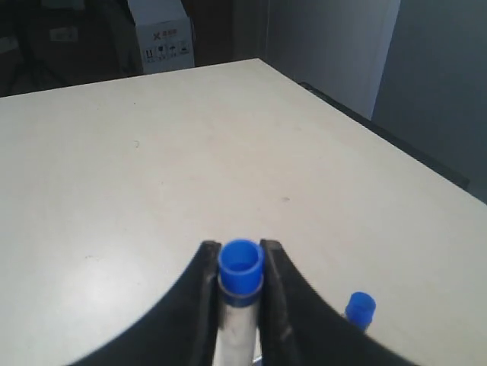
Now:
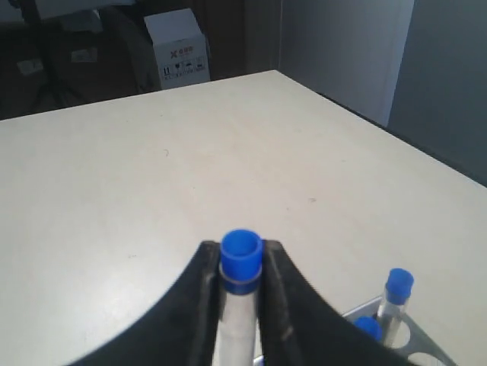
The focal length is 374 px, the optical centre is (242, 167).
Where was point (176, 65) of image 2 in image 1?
[160, 48]
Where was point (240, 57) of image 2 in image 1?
[227, 42]
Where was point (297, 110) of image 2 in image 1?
[277, 103]
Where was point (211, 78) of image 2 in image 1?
[195, 63]
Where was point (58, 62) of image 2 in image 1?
[36, 41]
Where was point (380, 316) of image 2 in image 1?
hidden
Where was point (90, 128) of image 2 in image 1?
[59, 115]
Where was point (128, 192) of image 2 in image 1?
[95, 187]
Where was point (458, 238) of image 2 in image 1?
[431, 243]
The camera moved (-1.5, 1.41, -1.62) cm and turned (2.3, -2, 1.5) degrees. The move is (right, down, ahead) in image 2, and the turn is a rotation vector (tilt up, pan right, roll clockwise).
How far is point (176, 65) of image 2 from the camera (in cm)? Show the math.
Match in image 1: (160, 48)
Lens distortion: small
Corrected for the turn = (160, 48) rotated by (-2.3, 2, -1.5) degrees = (172, 67)
Disparity in x = 172 - 176 = -4 px, too small to triangulate
Depth by eye: about 143.7 cm
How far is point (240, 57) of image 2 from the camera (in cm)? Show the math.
Match in image 1: (227, 42)
Lens distortion: small
Corrected for the turn = (227, 42) rotated by (-2.3, 2, -1.5) degrees = (237, 59)
Disparity in x = 237 - 240 = -3 px, too small to triangulate
Depth by eye: about 173.8 cm
